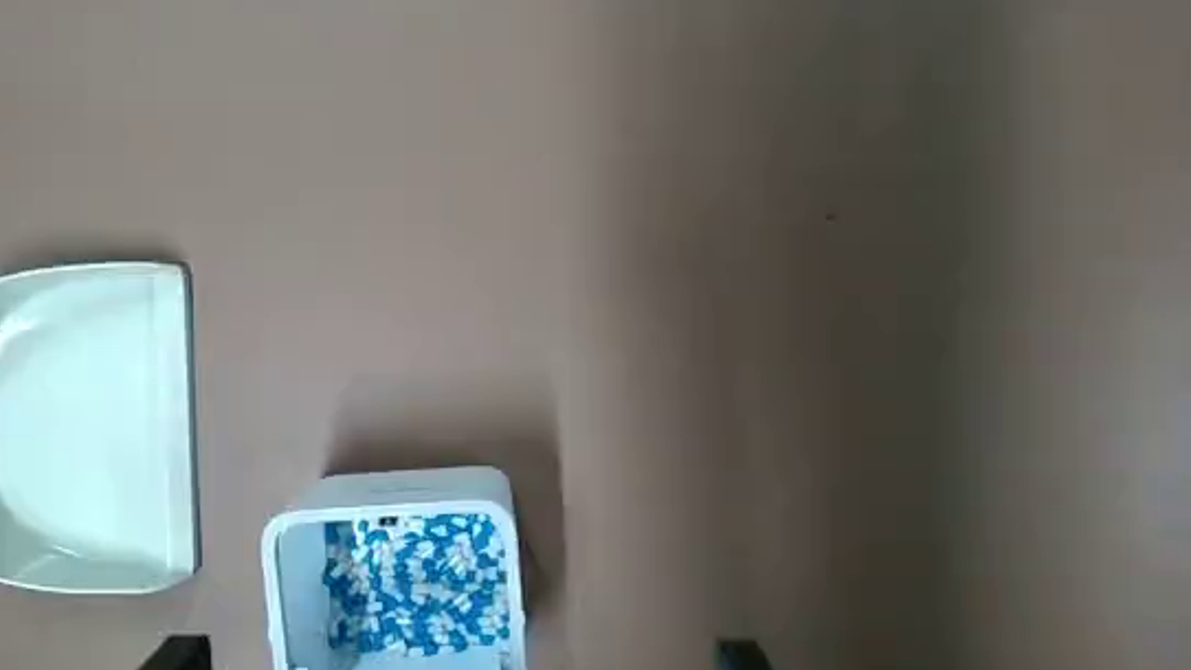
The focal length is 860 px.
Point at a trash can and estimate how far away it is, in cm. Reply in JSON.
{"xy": [394, 596], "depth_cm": 61.2}
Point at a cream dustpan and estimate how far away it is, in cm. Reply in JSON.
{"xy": [34, 431], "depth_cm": 60.8}
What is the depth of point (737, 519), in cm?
61.3
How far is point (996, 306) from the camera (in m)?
0.595
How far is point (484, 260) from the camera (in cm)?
59.3
